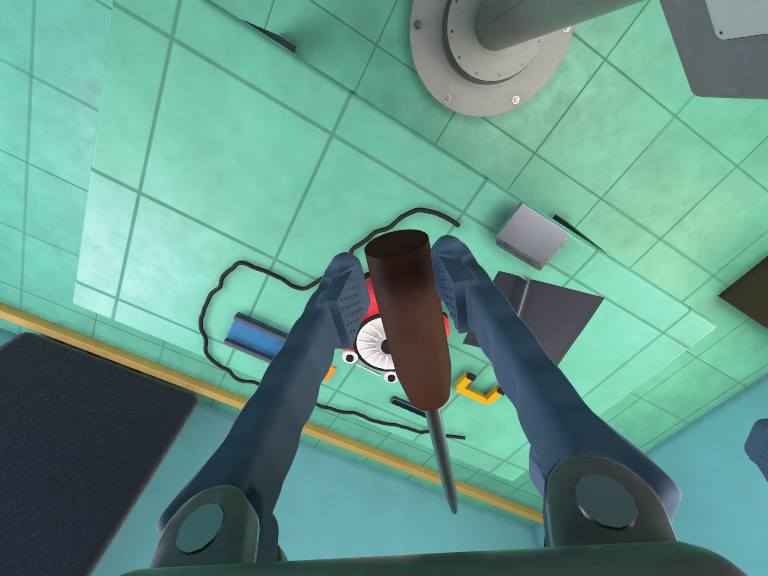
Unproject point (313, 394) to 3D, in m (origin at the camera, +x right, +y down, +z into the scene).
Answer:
(-0.025, 0.037, 0.122)

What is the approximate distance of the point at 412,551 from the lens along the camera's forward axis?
84.12 inches

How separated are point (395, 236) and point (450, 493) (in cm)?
24.0

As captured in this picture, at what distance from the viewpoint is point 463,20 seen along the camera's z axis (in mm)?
1076

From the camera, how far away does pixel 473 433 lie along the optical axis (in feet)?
3.495

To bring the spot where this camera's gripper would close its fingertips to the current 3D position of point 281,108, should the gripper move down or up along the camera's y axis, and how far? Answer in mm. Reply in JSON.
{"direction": "up", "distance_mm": 320}

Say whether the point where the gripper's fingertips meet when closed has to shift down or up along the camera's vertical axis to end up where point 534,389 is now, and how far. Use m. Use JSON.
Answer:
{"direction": "down", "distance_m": 0.032}

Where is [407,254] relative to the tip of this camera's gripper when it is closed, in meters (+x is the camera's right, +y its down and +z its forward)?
(0.004, -0.010, 0.001)

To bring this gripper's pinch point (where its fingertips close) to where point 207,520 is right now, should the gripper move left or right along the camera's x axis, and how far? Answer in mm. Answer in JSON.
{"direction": "left", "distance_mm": 43}

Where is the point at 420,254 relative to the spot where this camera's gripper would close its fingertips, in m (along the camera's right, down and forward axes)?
(0.011, -0.011, 0.005)

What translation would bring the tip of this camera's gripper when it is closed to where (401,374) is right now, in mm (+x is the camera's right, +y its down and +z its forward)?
(4, 62, 49)

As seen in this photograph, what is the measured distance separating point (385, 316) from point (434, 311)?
1.11 inches

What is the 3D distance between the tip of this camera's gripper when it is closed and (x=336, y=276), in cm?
3.4

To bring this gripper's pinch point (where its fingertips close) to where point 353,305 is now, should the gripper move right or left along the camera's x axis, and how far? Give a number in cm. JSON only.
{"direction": "left", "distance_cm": 2.2}

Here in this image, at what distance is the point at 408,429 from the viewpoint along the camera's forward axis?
1051 mm

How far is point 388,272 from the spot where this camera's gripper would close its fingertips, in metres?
0.008

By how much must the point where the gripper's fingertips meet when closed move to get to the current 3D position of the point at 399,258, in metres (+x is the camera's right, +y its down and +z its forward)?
(0.000, -0.008, 0.001)

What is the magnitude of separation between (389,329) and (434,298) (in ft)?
0.107

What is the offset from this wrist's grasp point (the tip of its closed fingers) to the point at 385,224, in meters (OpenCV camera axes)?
(-0.005, -0.128, 0.566)

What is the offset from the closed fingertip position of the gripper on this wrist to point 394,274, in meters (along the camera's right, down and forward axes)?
(-0.002, 0.000, 0.006)
